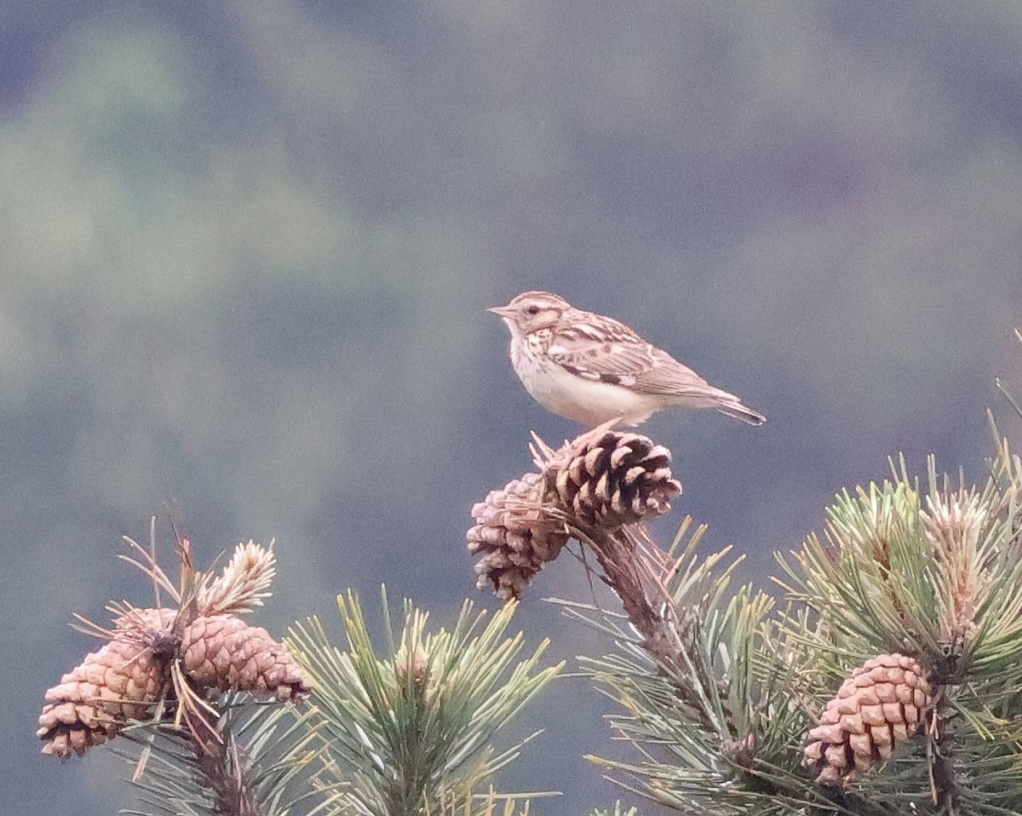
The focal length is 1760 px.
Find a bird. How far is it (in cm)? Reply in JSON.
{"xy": [601, 365], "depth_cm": 87.6}
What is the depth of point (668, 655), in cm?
61.3
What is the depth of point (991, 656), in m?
0.557
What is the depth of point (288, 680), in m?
0.571
